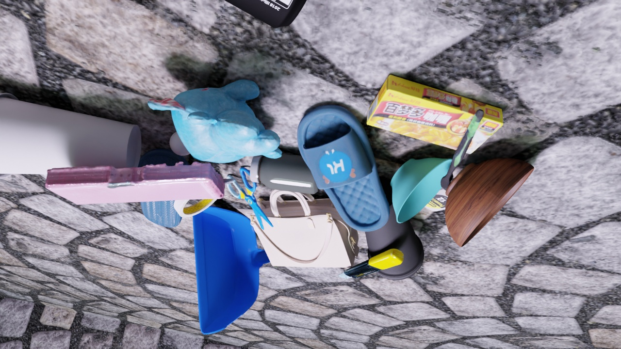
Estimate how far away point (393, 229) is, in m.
0.73
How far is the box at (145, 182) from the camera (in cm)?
68.3
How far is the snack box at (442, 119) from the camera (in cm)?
56.4
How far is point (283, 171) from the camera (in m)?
0.68
